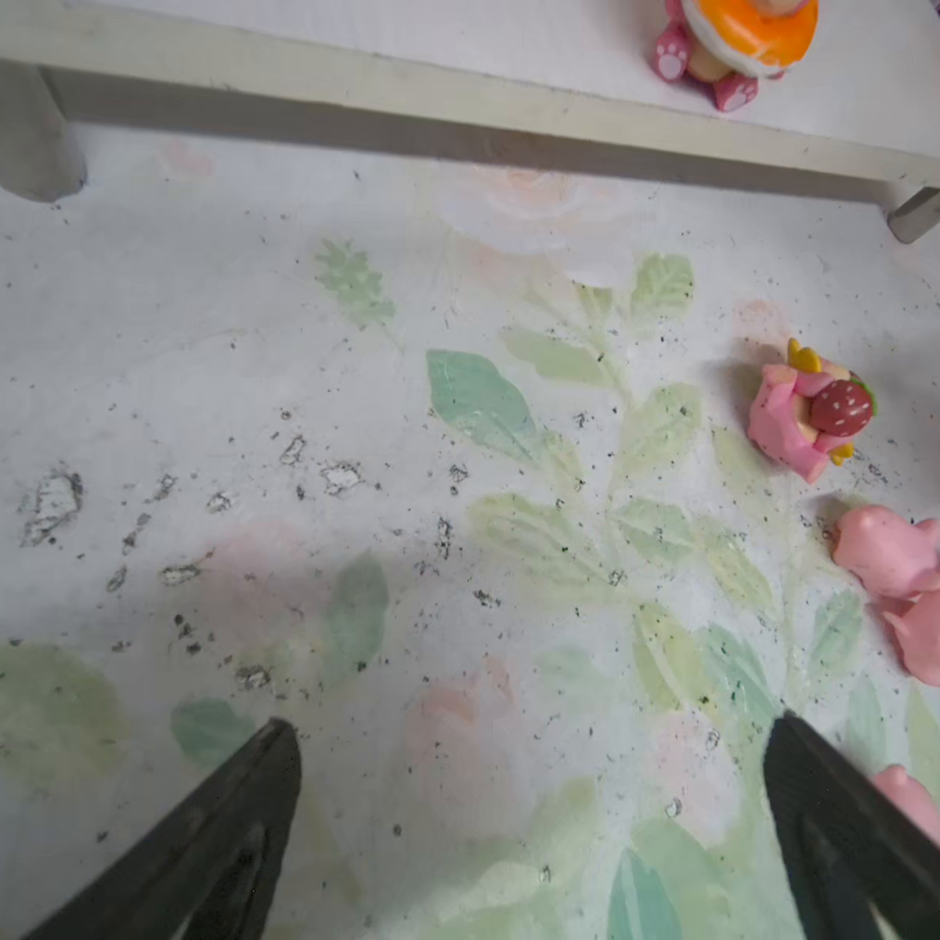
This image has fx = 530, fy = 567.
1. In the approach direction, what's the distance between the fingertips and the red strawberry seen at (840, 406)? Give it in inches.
About 5.0 inches
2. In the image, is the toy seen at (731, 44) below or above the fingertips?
Above
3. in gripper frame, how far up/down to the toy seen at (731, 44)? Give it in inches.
4.8 inches up
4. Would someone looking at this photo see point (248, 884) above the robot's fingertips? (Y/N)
N
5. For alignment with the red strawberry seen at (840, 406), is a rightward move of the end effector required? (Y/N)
Y
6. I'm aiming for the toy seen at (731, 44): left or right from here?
Right
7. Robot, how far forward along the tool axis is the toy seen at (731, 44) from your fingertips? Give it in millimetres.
About 142 millimetres
